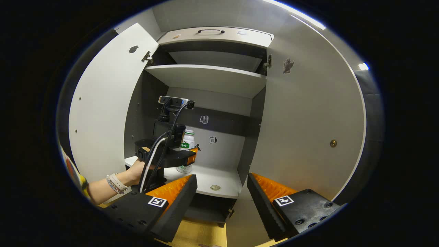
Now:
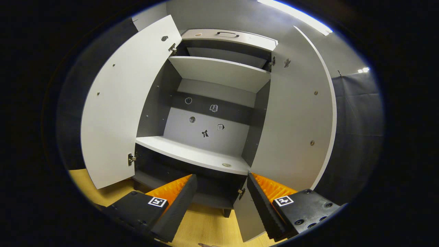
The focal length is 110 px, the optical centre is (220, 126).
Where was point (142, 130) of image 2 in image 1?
[129, 152]
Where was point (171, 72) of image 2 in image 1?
[153, 83]
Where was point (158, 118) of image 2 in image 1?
[145, 136]
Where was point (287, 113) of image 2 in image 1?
[283, 151]
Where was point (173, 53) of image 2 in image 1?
[149, 63]
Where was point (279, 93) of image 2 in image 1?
[275, 112]
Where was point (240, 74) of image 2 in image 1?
[228, 81]
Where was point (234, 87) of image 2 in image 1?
[226, 93]
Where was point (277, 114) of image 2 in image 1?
[271, 143]
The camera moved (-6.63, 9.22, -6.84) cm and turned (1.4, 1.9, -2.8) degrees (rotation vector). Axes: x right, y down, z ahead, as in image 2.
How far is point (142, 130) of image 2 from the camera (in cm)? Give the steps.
Match in image 1: (129, 152)
Lens distortion: too large to triangulate
Depth by eye: about 41.5 cm
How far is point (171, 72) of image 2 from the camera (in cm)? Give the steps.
Match in image 1: (153, 83)
Lens distortion: too large to triangulate
Depth by eye: about 49.5 cm
